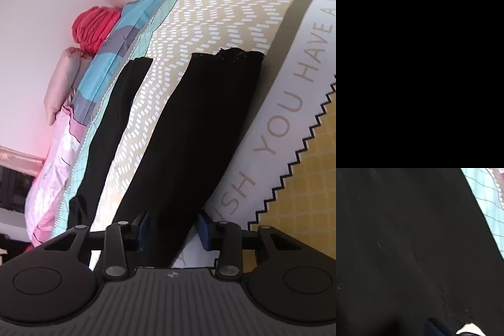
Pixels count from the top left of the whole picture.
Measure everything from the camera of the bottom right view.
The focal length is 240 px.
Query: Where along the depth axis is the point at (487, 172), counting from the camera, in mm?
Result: 379 mm
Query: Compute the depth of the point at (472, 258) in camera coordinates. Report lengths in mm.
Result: 302 mm
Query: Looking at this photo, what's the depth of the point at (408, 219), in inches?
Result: 8.4 in
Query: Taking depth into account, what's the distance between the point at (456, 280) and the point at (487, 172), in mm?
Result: 213 mm
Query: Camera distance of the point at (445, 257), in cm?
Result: 25.4 cm
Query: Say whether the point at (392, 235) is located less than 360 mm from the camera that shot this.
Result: Yes
